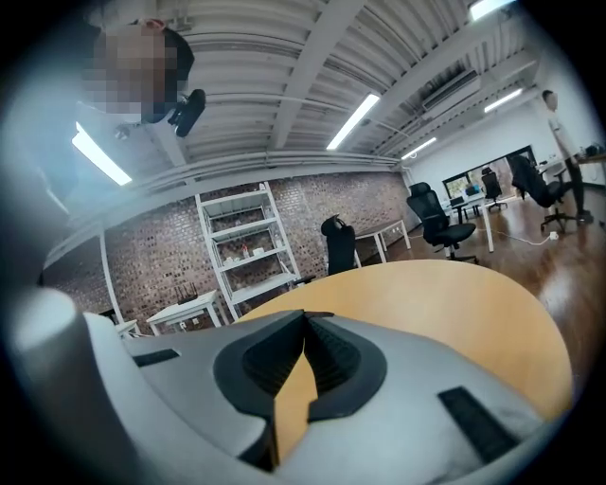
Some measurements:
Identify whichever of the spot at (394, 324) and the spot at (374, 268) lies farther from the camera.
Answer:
the spot at (374, 268)
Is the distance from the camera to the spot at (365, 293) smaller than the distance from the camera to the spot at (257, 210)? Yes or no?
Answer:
yes
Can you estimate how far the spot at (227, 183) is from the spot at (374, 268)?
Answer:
approx. 8.6 ft
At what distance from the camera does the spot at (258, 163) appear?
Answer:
approx. 7.4 ft
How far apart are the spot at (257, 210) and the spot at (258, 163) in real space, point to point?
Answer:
approx. 2.7 ft
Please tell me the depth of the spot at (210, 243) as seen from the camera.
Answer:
approx. 4.9 ft
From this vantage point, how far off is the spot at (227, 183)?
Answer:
approx. 7.5 ft
